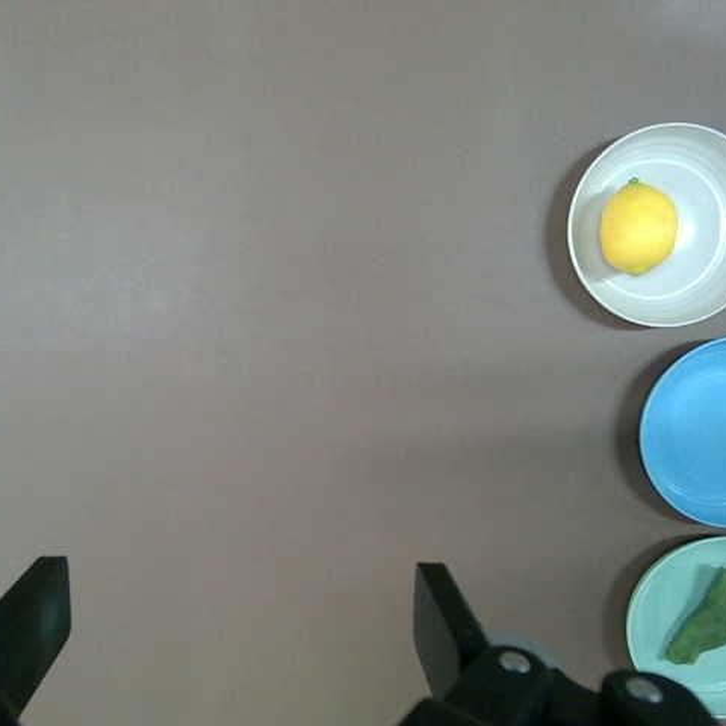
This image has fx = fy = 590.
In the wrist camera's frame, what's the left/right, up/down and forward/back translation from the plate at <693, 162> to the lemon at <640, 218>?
left 3.1 inches; down 2.6 inches; back 1.7 inches

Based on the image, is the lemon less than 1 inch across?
nope

